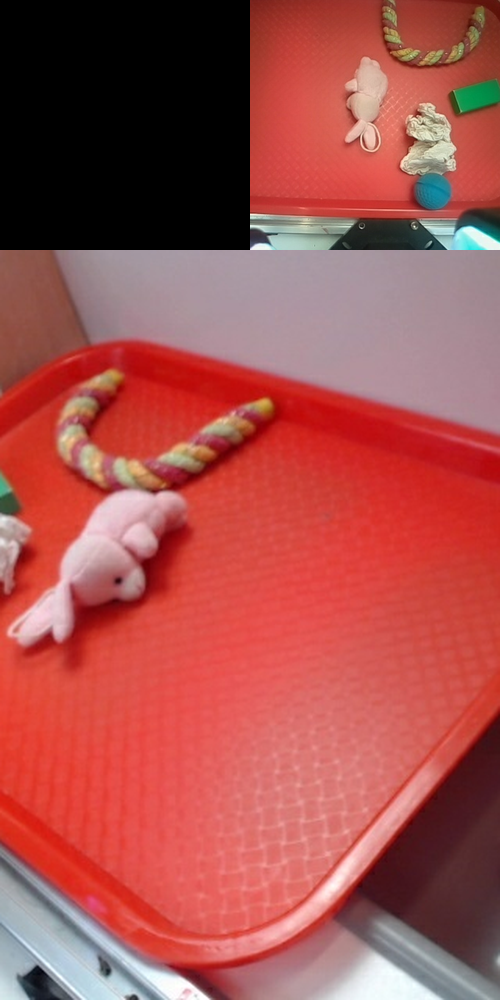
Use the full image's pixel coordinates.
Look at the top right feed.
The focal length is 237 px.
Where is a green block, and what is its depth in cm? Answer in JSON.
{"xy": [476, 96], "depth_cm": 28.4}
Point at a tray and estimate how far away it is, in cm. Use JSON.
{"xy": [279, 81], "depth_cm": 28.9}
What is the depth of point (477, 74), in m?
0.30
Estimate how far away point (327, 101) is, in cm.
28.9
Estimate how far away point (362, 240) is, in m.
0.26
